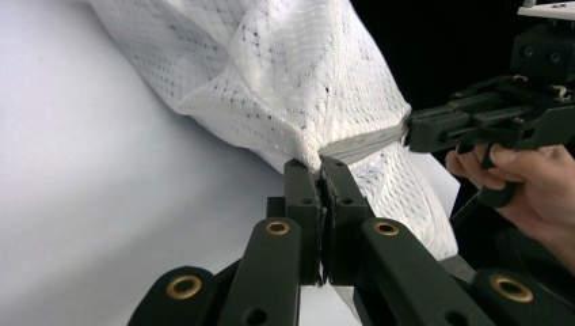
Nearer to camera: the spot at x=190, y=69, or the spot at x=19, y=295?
spot at x=19, y=295
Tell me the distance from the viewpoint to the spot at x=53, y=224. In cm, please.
13.6
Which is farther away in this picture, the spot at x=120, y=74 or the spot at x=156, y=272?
spot at x=120, y=74
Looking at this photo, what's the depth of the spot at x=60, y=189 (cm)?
14.7
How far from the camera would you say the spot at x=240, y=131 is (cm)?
16.1
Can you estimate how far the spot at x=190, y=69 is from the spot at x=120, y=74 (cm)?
6.0
